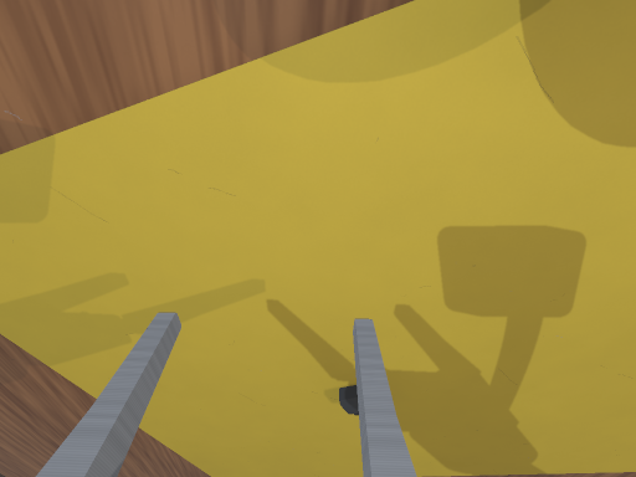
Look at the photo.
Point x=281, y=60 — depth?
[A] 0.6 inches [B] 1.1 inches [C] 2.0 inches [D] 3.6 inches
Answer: [D] 3.6 inches
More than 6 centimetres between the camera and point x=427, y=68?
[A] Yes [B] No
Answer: [A] Yes
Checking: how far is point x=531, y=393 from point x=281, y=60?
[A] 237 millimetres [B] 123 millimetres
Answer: [A] 237 millimetres
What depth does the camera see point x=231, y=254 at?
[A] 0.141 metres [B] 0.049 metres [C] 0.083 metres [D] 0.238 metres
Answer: [A] 0.141 metres
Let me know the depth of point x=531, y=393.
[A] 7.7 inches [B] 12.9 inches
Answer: [A] 7.7 inches
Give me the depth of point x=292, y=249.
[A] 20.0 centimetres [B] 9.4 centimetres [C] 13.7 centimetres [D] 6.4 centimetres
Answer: [C] 13.7 centimetres
